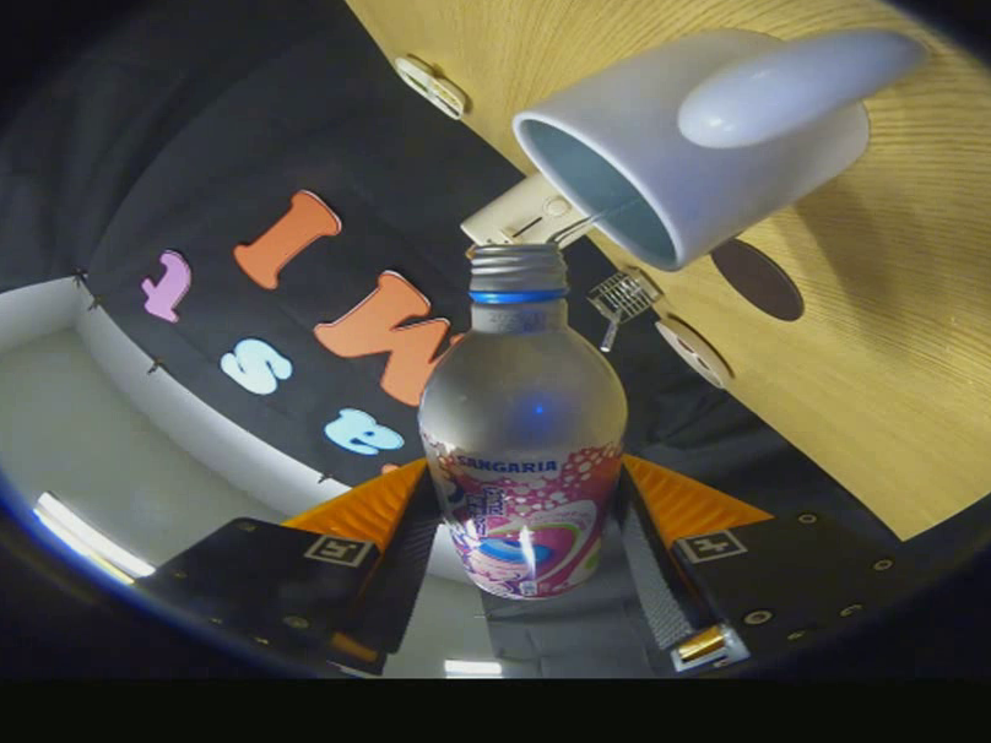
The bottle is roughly 5.7 cm across.
